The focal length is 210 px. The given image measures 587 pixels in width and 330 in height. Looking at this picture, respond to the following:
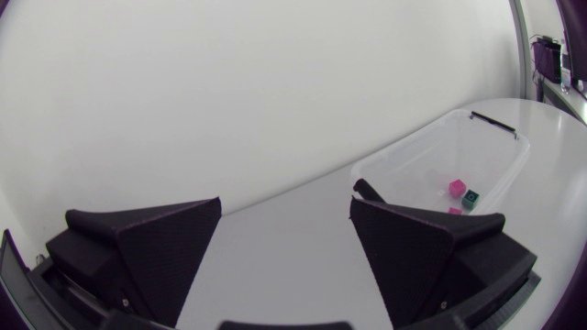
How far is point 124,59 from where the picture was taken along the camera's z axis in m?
0.397

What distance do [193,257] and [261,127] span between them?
1.569ft

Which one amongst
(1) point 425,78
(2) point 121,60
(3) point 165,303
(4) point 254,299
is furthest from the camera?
(1) point 425,78

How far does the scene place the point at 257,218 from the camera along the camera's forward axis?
0.556 metres

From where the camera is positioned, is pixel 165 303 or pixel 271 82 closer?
pixel 165 303

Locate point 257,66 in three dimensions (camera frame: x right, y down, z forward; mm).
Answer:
(-68, -203, 478)

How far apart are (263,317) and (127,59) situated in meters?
0.679

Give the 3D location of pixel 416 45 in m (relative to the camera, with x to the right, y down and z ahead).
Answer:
(0.420, -0.331, 0.503)

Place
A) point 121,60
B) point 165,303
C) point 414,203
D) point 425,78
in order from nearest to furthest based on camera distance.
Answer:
point 165,303 < point 414,203 < point 121,60 < point 425,78

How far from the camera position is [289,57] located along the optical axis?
481 millimetres

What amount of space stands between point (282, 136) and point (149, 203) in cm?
49.3

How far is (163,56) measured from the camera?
0.423 m

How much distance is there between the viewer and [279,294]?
1.075 ft

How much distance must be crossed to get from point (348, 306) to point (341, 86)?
20.01 inches

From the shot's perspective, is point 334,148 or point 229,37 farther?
point 334,148

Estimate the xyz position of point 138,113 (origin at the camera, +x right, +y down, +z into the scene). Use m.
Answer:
(-0.400, -0.100, 0.463)

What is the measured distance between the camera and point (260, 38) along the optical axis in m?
0.452

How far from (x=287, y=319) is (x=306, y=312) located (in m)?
0.037

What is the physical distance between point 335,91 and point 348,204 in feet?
0.970

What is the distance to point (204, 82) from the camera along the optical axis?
18.50 inches

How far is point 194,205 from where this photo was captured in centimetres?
7.7

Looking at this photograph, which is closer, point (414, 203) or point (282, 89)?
point (414, 203)

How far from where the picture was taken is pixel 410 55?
20.27 inches
